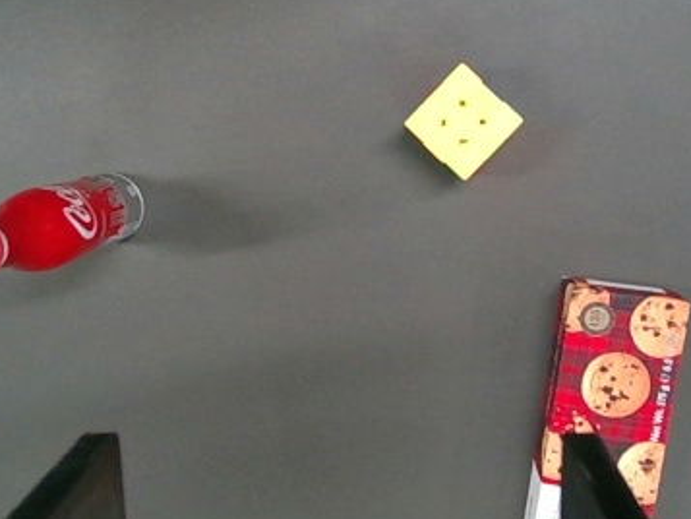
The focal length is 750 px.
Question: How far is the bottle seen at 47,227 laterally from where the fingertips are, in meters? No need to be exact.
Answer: left 0.19

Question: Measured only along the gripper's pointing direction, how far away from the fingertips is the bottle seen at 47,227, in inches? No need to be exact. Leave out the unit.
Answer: 11

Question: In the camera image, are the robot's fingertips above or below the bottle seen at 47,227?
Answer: below

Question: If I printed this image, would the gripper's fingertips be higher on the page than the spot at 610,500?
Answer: yes

